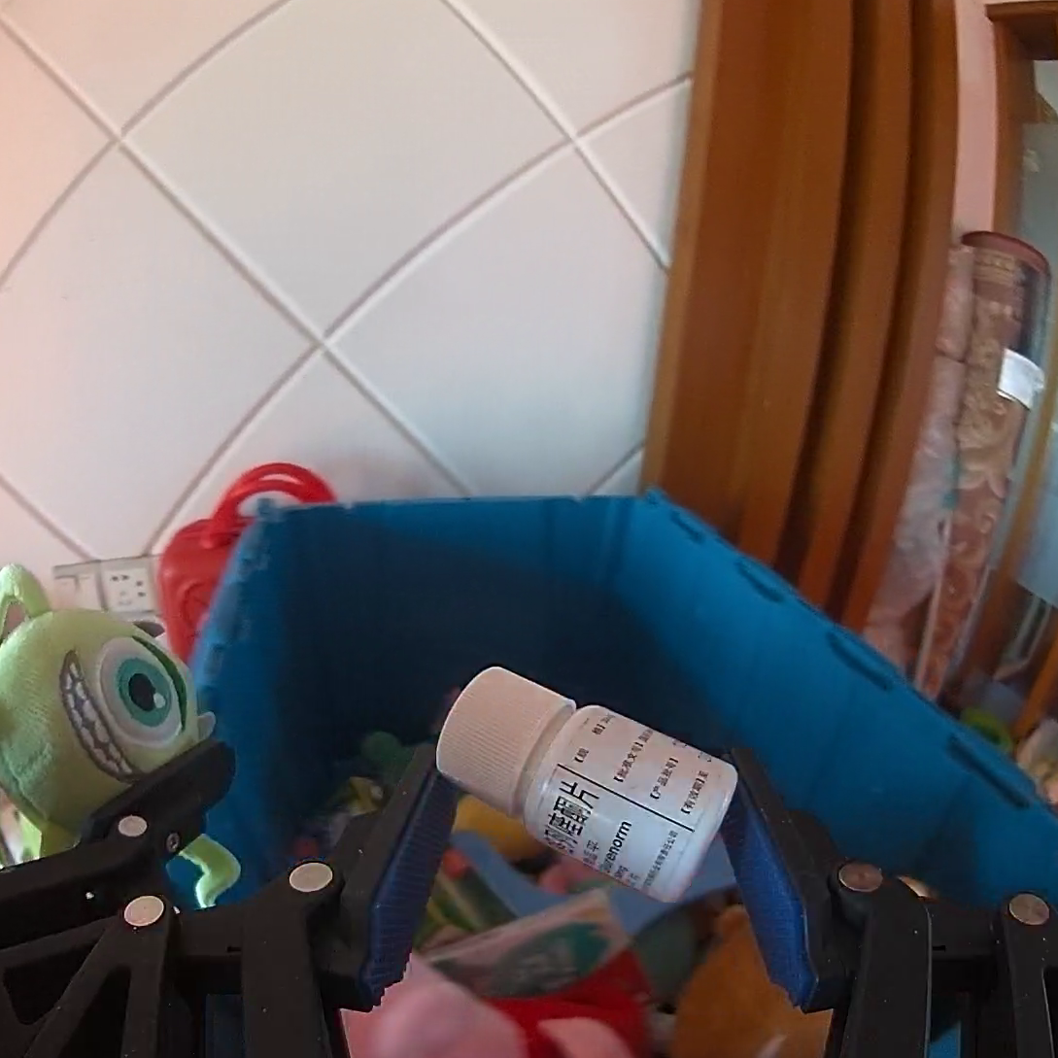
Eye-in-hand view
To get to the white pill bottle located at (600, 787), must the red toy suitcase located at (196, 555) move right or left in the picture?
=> Right
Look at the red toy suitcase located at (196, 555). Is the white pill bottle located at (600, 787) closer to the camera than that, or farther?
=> Closer
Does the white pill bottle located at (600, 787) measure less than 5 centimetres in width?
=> Yes
